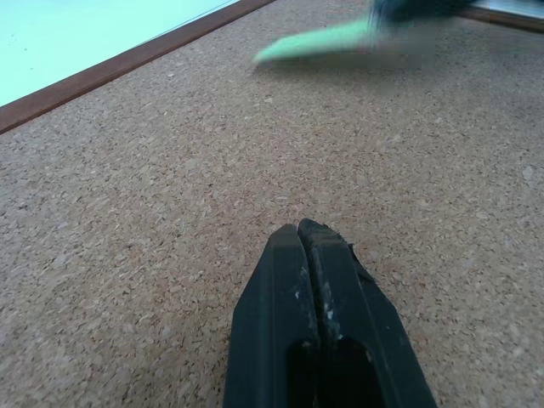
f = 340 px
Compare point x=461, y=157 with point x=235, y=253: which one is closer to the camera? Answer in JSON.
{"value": "point x=235, y=253"}
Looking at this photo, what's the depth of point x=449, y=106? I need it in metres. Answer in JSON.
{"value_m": 0.166}
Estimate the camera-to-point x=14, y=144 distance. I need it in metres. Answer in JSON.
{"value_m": 0.152}
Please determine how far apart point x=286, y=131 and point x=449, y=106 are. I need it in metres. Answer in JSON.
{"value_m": 0.085}
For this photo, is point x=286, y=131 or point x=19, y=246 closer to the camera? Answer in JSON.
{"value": "point x=19, y=246"}
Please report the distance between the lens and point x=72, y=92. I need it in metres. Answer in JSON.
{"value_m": 0.165}
